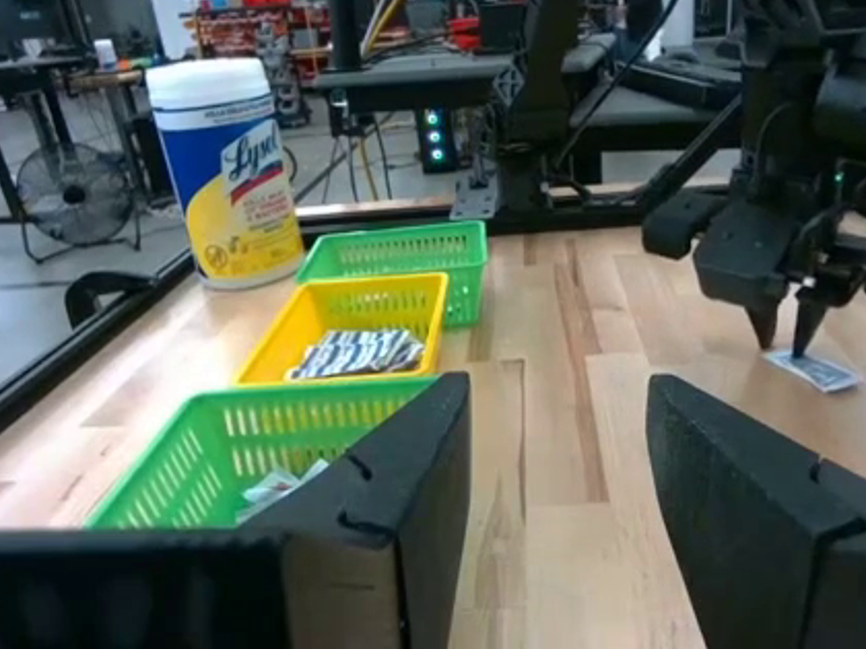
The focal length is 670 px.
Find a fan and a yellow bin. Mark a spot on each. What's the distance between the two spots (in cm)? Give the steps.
Fan: at (75, 192), depth ≈ 344.0 cm
Yellow bin: at (386, 301), depth ≈ 56.6 cm
Difference in the image plane ≈ 217.2 cm
Depth difference = 344.0 - 56.6 = 287.4 cm
Straight-line distance = √(difference in the image plane² + depth difference²) = √(217.2² + 287.4²) = 360.2 cm
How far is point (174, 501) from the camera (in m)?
0.348
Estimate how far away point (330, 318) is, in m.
0.571
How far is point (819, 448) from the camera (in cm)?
41.1
